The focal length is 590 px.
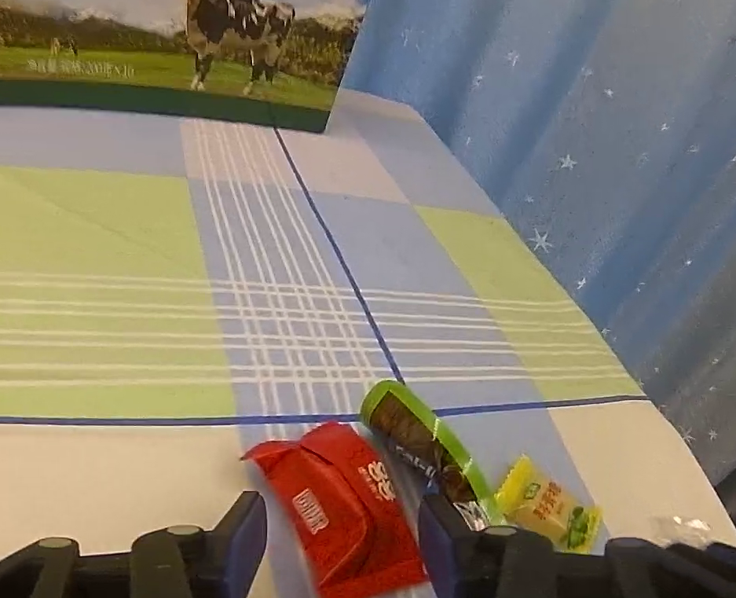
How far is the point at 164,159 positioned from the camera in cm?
32.9

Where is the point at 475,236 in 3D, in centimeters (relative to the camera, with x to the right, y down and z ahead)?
(7.1, -4.2, 38.3)

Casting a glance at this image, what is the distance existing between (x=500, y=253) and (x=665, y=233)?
53.6 cm

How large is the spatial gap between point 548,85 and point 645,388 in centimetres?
59.1

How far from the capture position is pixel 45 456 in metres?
0.164

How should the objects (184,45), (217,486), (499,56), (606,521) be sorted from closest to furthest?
(217,486) < (606,521) < (184,45) < (499,56)

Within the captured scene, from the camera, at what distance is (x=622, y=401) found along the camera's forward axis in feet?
0.976

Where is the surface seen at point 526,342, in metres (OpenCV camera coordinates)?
(0.086, 0.022, 0.308)

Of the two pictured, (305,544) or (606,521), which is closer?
(305,544)

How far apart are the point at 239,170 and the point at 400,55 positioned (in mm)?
325

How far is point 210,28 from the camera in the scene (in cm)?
35.2

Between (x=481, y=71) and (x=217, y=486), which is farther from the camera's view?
(x=481, y=71)

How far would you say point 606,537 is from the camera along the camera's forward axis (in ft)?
0.719

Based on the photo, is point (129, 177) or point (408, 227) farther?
point (408, 227)

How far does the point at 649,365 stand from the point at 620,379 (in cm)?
70.5

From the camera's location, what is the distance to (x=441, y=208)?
0.398 meters

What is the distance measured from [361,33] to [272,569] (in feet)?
1.760

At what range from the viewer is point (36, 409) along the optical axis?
0.176m

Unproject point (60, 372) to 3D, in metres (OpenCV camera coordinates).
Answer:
(-0.112, 0.025, 0.191)

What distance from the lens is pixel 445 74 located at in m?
0.603

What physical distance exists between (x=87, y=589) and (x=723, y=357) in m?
0.988

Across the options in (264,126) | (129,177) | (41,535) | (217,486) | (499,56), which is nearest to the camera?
(41,535)

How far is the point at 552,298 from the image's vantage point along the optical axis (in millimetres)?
355
